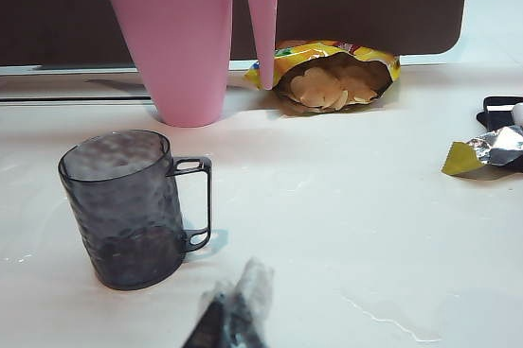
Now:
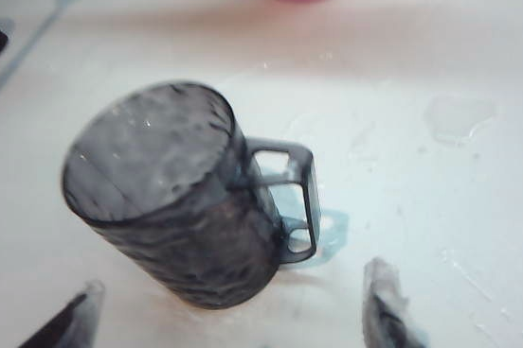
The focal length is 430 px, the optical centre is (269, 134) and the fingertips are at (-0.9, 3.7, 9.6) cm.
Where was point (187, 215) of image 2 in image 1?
[130, 183]
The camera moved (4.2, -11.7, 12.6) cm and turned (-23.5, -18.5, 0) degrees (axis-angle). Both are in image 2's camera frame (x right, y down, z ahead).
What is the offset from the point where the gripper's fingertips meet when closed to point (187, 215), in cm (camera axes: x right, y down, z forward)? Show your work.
In image 1: (130, 183)
Lens distortion: small
Corrected for the turn = (130, 183) rotated by (23.5, 18.5, 0) degrees = (273, 3)
Disparity in y = 3 - 215 = -212 px
Pixels from centre = 3 - 134 = -131 px
Depth = (focal length * move down - pixels from centre * move ahead) / disparity = (430 * (-11.7) - (-131) * 12.6) / (-212) = (-5031 - (-1650.6)) / (-212) = -3380.4 / (-212) = 15.9 cm
Right of the camera = (x - centre x) * depth / focal length = (187 - 269) * 15.9 / 430 = -3.0 cm
Down from the camera = (y - centre y) * depth / focal length = (215 - 134) * 15.9 / 430 = 3.0 cm
From the fingertips = (right, down, depth) - fingertips = (-3.0, 3.0, 15.9) - (-0.9, 3.7, 9.6) = (-2.1, -0.7, 6.3) cm
Between the fingers? no
